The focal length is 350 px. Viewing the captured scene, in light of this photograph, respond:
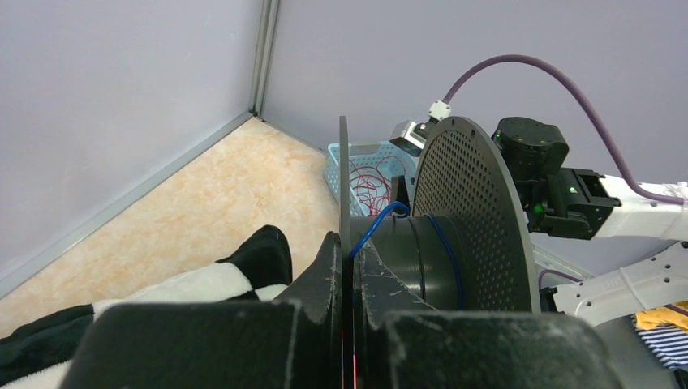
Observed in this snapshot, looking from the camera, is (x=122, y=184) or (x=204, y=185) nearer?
(x=122, y=184)

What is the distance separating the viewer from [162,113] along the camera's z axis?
650mm

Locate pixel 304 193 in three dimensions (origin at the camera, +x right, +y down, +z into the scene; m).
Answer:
(-0.100, -0.003, 0.783)

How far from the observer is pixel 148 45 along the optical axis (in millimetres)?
545

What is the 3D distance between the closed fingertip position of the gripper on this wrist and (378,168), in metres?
0.754

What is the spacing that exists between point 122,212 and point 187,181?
0.129 meters

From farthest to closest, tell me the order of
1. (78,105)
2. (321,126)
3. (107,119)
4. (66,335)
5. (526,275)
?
(321,126)
(107,119)
(78,105)
(66,335)
(526,275)

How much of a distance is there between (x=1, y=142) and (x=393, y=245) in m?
0.511

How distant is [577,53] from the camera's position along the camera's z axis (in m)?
0.636

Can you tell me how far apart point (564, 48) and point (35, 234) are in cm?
93.8

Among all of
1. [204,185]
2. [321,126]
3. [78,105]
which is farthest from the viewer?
[321,126]

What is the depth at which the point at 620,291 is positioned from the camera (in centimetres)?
50.9

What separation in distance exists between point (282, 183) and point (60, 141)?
0.396m

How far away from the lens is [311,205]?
0.766 metres

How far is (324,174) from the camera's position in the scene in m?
0.826

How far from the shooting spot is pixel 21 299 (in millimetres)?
482

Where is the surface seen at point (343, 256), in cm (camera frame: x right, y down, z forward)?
(-0.2, 2.1, 11.8)

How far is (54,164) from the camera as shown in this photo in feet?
1.633

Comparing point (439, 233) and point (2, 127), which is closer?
point (439, 233)

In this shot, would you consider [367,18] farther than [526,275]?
Yes

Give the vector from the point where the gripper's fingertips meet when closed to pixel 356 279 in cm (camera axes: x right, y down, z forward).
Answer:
(0.2, 0.4, -5.1)

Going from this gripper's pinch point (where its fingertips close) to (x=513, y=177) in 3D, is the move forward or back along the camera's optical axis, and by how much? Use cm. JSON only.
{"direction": "forward", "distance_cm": 22.6}

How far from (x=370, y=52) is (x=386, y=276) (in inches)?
30.00

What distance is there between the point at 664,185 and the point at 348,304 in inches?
19.07

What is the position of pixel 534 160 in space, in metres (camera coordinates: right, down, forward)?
(0.191, -0.035, 0.361)

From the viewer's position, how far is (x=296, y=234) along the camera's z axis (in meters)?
0.701

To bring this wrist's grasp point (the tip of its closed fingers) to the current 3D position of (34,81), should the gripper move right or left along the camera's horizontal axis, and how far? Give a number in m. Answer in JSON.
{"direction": "left", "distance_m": 0.382}
